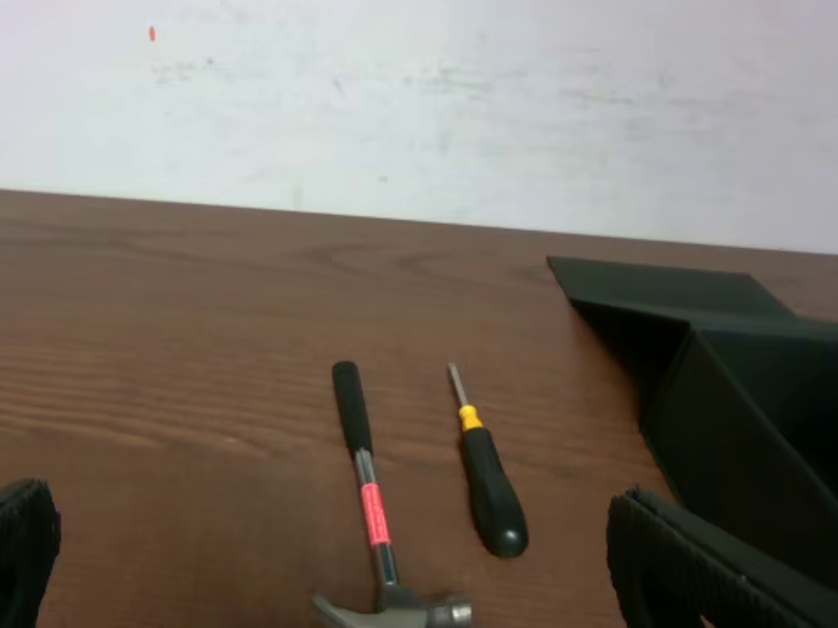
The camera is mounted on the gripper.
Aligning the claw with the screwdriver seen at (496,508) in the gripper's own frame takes 8.0 cm to the right and 13.7 cm down.
